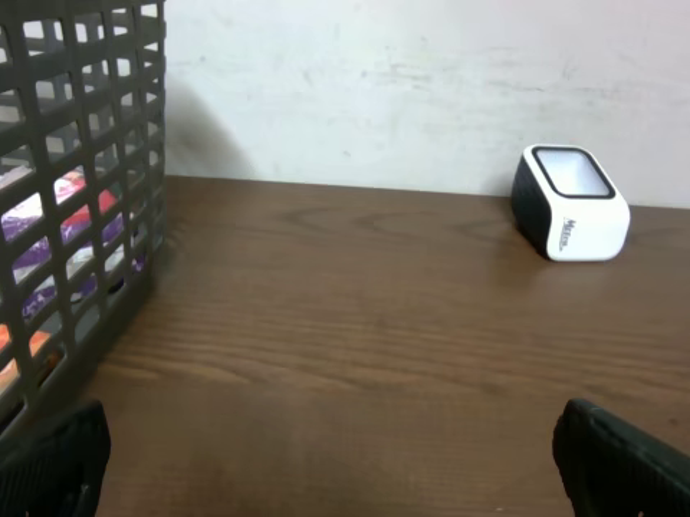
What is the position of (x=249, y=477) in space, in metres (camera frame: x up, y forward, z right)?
(-0.121, 0.255, -0.053)

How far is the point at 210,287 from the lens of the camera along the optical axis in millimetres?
396

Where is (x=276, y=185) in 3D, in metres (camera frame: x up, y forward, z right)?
(0.091, 0.585, -0.086)

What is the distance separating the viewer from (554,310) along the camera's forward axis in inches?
16.35

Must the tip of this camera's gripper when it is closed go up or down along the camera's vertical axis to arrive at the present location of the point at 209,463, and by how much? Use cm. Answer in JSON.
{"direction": "down", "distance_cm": 8.2}

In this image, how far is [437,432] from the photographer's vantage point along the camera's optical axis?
0.962 feet

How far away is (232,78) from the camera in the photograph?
1.734ft

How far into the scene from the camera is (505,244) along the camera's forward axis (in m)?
0.509

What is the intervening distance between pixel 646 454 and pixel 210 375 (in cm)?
28.4

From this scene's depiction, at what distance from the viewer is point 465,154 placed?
59.0 centimetres

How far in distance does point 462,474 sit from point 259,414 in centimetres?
12.7

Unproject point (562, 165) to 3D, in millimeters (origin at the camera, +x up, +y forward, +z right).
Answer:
(99, 503, 232)

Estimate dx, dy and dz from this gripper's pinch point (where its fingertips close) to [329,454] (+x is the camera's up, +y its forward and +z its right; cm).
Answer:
(-8.1, 17.7, -0.6)

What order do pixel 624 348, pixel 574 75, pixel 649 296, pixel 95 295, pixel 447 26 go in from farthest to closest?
pixel 574 75
pixel 447 26
pixel 649 296
pixel 624 348
pixel 95 295

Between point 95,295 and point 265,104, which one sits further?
point 265,104

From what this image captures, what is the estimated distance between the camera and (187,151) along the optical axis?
57.2 centimetres

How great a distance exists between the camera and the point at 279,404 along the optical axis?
300mm

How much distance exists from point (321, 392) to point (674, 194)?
58.7 cm

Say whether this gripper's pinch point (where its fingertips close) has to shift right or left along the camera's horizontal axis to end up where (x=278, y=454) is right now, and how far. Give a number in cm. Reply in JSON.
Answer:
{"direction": "left", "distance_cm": 3.6}

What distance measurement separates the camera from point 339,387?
0.317 metres

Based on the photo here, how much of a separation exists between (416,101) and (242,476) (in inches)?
17.64

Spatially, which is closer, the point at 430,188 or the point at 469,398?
the point at 469,398

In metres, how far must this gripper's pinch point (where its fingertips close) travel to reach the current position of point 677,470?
0.058

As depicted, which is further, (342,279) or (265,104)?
(265,104)

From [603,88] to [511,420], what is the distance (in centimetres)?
43.7

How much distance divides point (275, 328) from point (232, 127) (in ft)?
0.985

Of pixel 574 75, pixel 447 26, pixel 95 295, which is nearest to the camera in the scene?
pixel 95 295
